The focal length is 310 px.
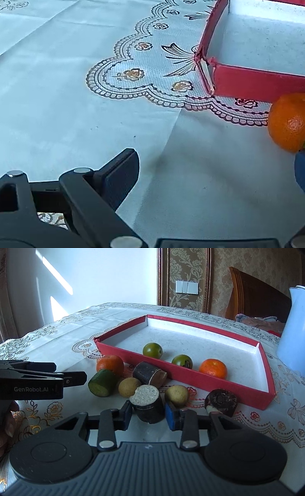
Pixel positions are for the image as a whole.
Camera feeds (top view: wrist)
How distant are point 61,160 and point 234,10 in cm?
28.9

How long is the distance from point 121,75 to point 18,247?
215mm

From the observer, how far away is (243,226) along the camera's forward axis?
0.497ft

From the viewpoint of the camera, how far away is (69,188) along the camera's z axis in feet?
0.310

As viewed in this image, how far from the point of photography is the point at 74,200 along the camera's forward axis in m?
0.087

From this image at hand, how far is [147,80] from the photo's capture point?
0.855 feet

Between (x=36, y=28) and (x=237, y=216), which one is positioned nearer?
(x=237, y=216)

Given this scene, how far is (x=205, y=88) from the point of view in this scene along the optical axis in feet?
0.813

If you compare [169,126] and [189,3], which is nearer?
[169,126]

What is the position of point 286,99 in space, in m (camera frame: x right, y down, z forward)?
(0.086, -0.015, 0.185)

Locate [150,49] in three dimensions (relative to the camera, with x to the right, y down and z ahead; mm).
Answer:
(-3, -73, 300)

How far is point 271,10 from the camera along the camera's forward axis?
35.1 cm

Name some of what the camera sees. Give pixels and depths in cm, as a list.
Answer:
- embroidered tablecloth (36, 61): 28.7 cm

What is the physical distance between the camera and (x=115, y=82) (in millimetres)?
259

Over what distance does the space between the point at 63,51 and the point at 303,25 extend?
0.954ft

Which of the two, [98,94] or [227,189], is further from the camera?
[98,94]

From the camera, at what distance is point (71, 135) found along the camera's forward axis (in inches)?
8.24

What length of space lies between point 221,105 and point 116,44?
0.136 metres
